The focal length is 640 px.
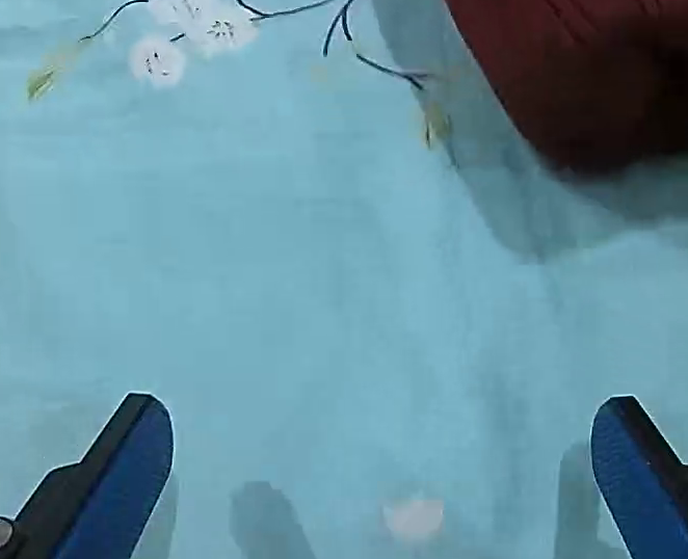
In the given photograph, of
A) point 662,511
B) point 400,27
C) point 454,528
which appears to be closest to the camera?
point 662,511

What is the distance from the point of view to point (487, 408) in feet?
0.435

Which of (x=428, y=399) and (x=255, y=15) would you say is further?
(x=255, y=15)

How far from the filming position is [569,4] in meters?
0.115

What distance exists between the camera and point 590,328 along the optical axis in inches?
5.34

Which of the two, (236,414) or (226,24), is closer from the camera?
(236,414)

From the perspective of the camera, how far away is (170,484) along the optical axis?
0.136 m

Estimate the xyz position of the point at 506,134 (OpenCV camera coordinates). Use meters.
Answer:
(0.042, -0.038, 0.161)

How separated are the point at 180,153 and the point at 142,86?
0.033 meters

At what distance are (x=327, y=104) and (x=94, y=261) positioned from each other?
0.078m

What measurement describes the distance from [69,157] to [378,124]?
0.312ft

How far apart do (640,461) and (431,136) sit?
10.2 centimetres

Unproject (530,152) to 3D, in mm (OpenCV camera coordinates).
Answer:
(48, -32, 157)

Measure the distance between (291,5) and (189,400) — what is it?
0.423 ft

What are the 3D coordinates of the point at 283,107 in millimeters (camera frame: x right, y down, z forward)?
(-17, -48, 176)

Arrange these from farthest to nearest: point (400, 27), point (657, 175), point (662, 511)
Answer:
point (400, 27) > point (657, 175) > point (662, 511)

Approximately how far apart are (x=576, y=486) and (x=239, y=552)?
0.236 ft

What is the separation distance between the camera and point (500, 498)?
0.408 ft

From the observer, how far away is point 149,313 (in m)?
0.155

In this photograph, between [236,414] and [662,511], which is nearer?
[662,511]

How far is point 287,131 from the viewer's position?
17.2 centimetres

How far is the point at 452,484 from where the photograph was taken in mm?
127

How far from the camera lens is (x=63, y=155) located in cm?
18.3
